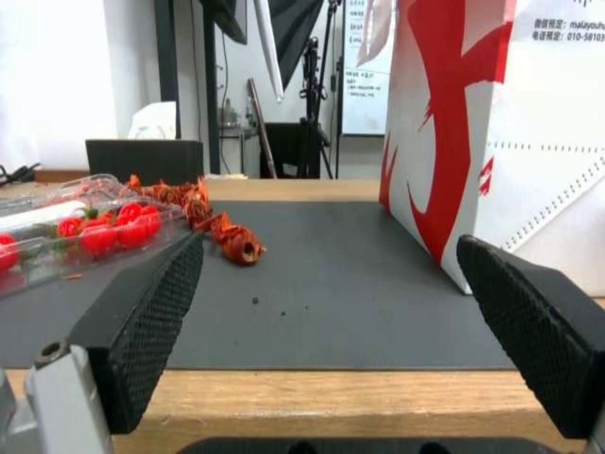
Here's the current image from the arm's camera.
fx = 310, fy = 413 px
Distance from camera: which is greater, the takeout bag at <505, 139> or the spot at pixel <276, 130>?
spot at pixel <276, 130>
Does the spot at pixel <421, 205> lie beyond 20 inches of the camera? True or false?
false
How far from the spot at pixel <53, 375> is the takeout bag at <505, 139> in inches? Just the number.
11.0
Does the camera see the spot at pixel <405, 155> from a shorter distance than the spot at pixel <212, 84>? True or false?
true
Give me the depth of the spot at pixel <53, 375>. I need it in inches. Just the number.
2.5
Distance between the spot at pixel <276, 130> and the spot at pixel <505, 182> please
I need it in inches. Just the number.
103.7
